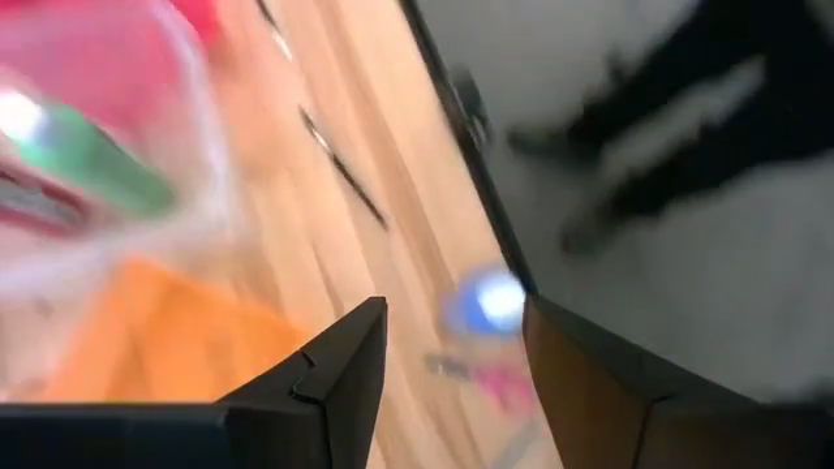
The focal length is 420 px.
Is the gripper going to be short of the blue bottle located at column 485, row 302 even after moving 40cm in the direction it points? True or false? False
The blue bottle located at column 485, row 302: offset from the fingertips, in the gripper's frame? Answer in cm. Right 5cm / down 15cm / forward 28cm
